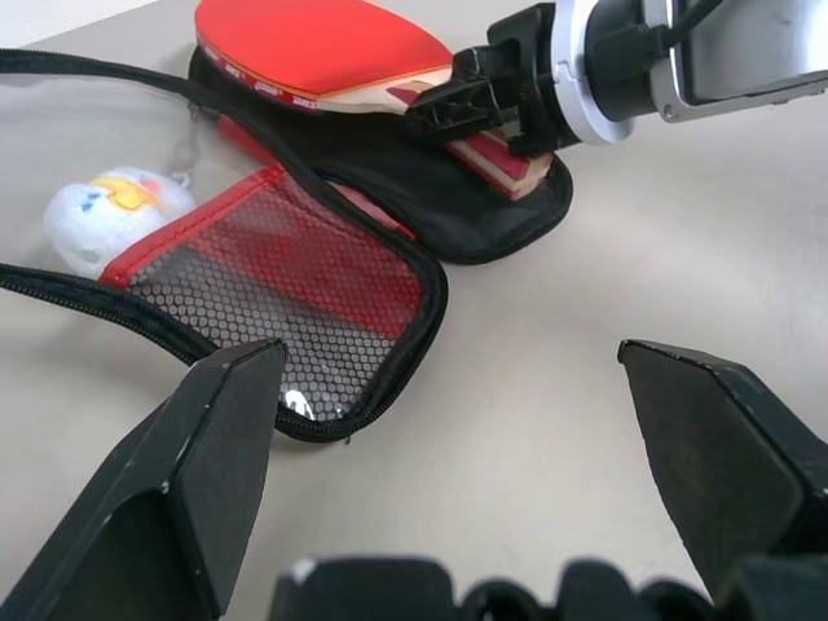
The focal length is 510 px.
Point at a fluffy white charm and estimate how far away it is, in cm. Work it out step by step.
Location: (96, 219)
Edges: (55, 250), (161, 175)
Size in the image = √((161 − 55)² + (250 − 175)²) = 130 px
Actual size ≈ 5.6 cm
Distance = focal length × actual size / size in the image = 510 × 5.6 / 130 = 22.0 cm
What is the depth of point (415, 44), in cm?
32.2
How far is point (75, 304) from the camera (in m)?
0.170
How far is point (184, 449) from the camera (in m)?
0.062
